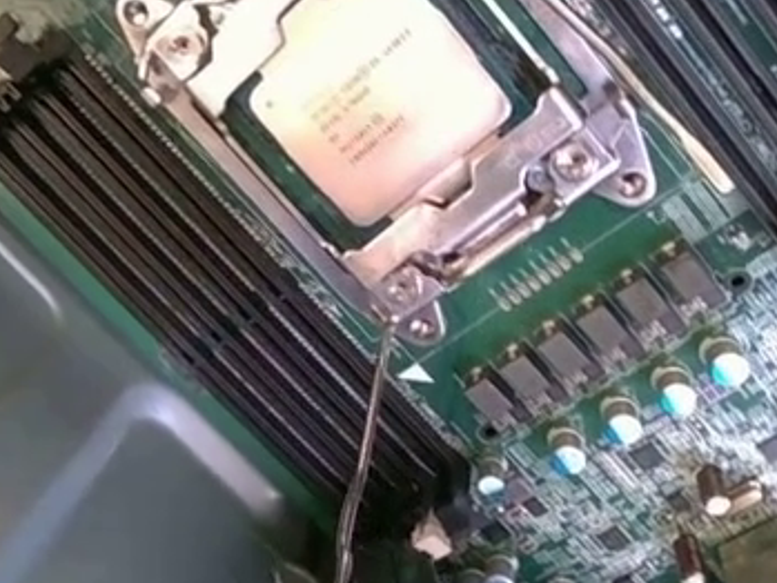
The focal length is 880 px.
the cpu breadth	1.7 in
camera depth of the thin metal rod	8.3 in
